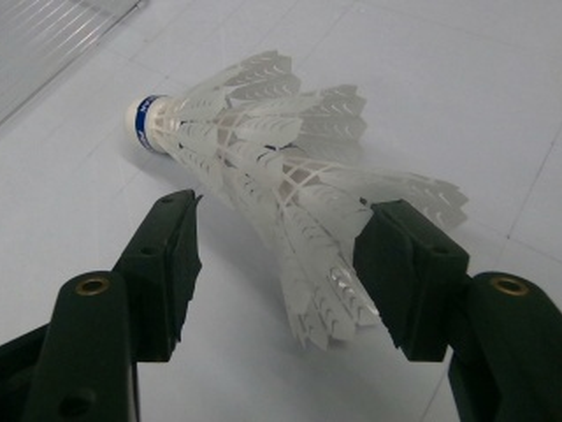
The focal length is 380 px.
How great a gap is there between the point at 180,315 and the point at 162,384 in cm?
7.5

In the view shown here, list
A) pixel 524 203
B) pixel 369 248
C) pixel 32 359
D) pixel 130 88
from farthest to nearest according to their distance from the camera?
pixel 130 88
pixel 524 203
pixel 369 248
pixel 32 359

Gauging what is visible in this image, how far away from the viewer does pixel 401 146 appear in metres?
0.177

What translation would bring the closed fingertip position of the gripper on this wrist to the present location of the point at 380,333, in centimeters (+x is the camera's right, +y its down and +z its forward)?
(3.7, 3.5, 2.7)

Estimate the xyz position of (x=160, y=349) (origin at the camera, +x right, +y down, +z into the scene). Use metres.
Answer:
(-0.023, 0.026, 0.071)

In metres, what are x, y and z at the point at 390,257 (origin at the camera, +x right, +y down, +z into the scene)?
(0.024, 0.010, 0.085)

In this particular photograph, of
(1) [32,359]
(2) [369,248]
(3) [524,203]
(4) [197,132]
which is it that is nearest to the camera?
(1) [32,359]

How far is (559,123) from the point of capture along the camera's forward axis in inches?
7.03

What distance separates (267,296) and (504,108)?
139mm

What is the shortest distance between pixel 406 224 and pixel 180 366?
0.098m

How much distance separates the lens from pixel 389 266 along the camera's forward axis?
86 millimetres

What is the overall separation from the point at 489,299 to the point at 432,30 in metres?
0.187

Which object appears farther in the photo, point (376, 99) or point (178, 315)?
point (376, 99)

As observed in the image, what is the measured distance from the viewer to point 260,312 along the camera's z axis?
145 mm

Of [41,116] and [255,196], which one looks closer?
[255,196]

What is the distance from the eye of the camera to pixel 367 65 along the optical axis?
20.1cm

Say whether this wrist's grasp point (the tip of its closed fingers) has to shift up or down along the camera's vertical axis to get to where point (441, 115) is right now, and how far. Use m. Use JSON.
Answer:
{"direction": "up", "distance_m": 0.053}

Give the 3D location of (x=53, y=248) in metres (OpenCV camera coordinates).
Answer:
(-0.102, 0.017, 0.161)

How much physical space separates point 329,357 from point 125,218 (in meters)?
0.104

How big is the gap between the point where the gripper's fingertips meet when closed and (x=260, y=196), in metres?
0.015

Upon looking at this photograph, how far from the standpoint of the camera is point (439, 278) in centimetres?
7.5

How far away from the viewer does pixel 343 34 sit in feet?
0.702

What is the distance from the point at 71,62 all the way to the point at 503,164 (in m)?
0.235

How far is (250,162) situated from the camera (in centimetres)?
11.2

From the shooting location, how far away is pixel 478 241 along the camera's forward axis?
0.507ft

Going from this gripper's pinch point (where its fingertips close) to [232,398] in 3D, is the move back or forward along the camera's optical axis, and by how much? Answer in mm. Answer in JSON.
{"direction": "forward", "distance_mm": 19}

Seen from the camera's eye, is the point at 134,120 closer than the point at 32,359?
No
